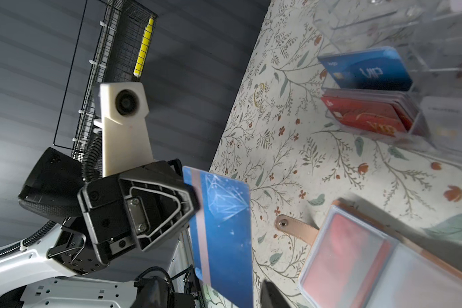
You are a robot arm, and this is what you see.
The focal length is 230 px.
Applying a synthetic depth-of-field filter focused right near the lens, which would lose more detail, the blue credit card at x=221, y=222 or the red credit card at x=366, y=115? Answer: the red credit card
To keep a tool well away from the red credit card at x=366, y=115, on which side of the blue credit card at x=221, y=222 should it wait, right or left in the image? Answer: left
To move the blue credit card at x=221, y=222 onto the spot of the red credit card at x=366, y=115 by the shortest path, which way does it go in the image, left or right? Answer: right
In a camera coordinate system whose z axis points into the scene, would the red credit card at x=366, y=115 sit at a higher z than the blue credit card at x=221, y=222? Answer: yes
